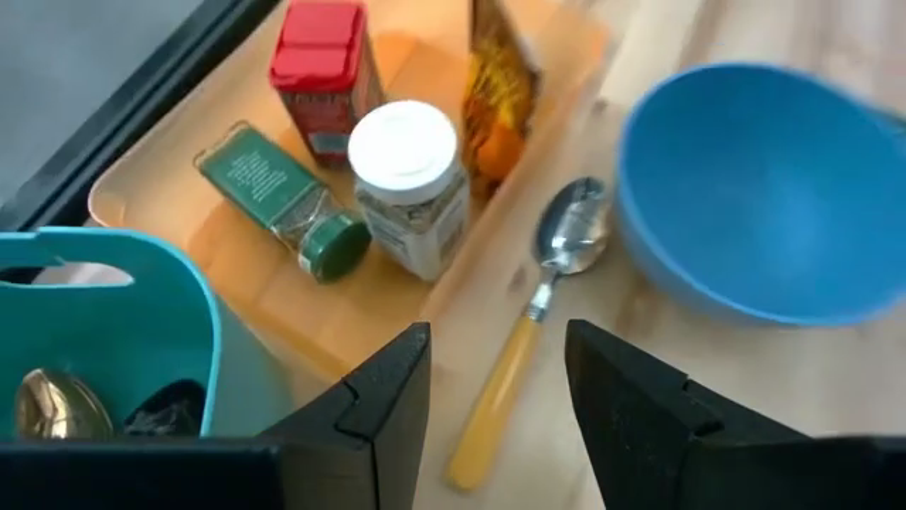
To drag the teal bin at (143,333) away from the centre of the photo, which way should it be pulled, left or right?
left
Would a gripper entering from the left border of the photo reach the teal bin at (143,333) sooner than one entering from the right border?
yes
